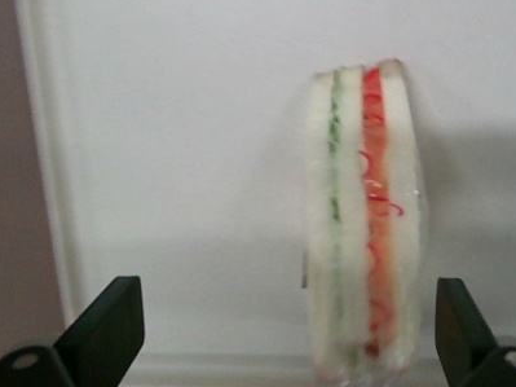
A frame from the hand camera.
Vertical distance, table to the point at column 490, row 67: 0.0 cm
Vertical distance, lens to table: 27.1 cm
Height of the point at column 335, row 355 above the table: 9.6 cm
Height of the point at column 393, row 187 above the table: 6.0 cm
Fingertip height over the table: 12.1 cm
